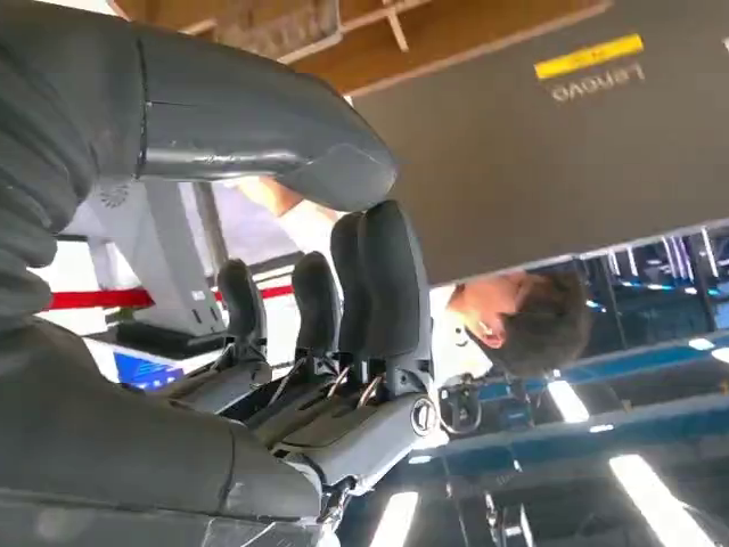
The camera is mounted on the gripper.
Q1. I need to know: is the spot at pixel column 193, row 318 over 80 centimetres from the camera?
A. No
B. Yes
A1. B

Q2. Which has more distance from the camera: the spot at pixel column 160, row 353 or the spot at pixel column 441, row 180?
A. the spot at pixel column 160, row 353
B. the spot at pixel column 441, row 180
A2. A

Q3. Is the spot at pixel column 206, row 327 further away from the camera than the spot at pixel column 621, row 27?
A. Yes
B. No
A3. A

Q4. How far from the camera would you say the spot at pixel column 373, row 81 is?
A. 12 centimetres
B. 24 centimetres
C. 8 centimetres
D. 17 centimetres
A4. B

